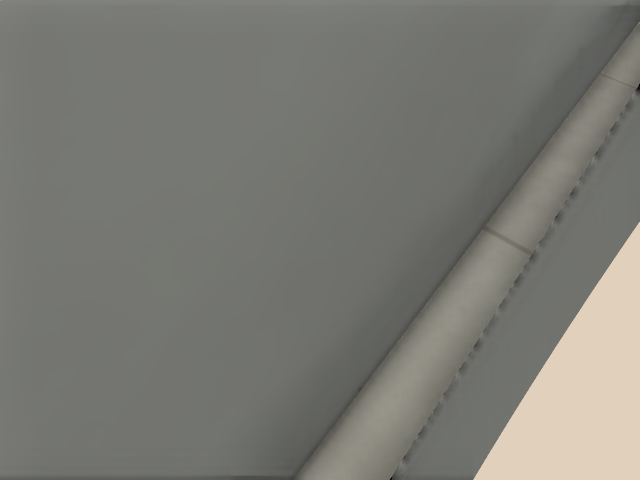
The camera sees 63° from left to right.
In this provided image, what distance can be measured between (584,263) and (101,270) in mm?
115

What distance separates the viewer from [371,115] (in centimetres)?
20.5

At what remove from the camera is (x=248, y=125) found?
0.458 feet

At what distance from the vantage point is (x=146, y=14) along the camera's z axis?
9.5 cm

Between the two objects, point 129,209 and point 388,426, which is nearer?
point 129,209

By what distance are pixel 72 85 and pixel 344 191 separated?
14.5 centimetres

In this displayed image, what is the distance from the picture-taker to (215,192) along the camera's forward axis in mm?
143

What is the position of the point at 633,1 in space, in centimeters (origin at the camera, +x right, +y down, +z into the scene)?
(53.7, -40.8, 88.8)

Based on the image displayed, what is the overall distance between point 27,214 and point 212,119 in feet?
0.156

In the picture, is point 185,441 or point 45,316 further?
point 185,441

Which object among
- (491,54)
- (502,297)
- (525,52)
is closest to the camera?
(491,54)

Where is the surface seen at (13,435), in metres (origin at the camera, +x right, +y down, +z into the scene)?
(-0.075, 0.048, 0.126)

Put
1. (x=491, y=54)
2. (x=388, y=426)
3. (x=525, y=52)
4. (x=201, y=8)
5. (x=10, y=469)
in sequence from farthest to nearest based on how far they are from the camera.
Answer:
(x=388, y=426) > (x=525, y=52) > (x=491, y=54) > (x=10, y=469) > (x=201, y=8)

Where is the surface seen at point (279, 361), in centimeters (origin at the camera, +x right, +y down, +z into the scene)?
(-2.2, 6.5, 27.8)

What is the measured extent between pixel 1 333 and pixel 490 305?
0.676 meters

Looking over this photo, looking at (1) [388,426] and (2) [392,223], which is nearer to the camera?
(2) [392,223]

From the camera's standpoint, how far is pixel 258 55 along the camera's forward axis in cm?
12.7

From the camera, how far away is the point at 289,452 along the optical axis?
44.2 cm

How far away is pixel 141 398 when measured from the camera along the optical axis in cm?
17.1

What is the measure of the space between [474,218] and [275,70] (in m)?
0.550

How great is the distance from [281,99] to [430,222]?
296 millimetres

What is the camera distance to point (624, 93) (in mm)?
1093

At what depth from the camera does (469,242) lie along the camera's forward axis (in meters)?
0.745
